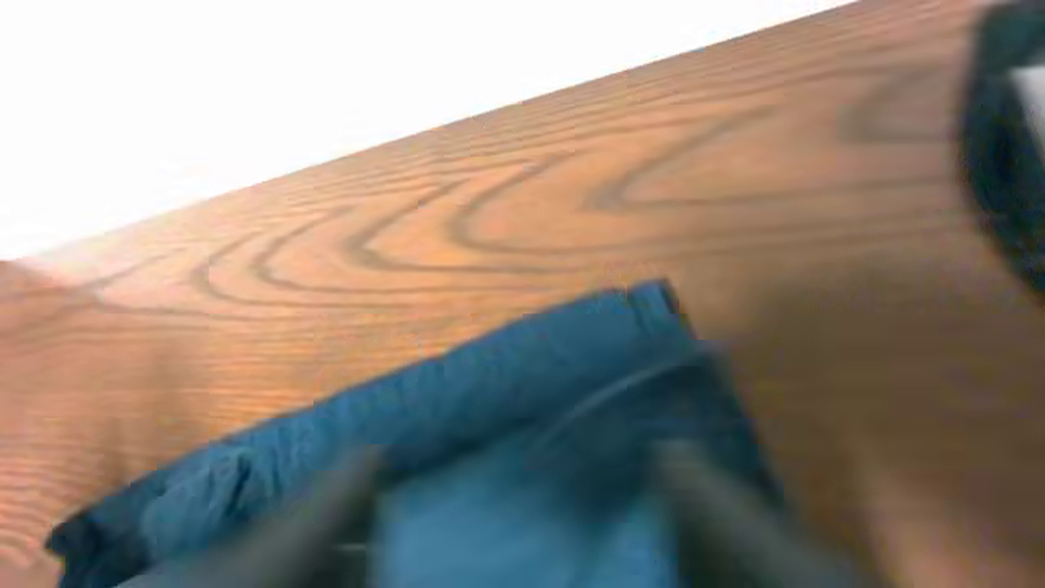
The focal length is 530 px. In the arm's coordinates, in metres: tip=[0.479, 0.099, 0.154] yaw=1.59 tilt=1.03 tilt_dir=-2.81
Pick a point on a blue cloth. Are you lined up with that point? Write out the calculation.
Blue cloth: pixel (489, 427)
Where the gripper would land, going straight down: (694, 550)
Error right in the image ≈ -0.096 m
Error up in the image ≈ 0.062 m
Image right, in the arm's axes = (cos(yaw), sin(yaw)) = (cos(1.59), sin(1.59)) = (-0.019, 1.000)
Image up, in the arm's axes = (-sin(yaw), cos(yaw)) = (-1.000, -0.019)
Move = error right × image right + error up × image up = -0.096 × (-0.019, 1.000) + 0.062 × (-1.000, -0.019) = (-0.060, -0.097) m
Target = tip + move = (0.479, 0.099) + (-0.060, -0.097) = (0.419, 0.002) m
Length of the move = √((-0.060)² + (-0.097)²) = 0.114 m
Lined up (within 0.02 m)? 0.114 ≥ 0.02, so no
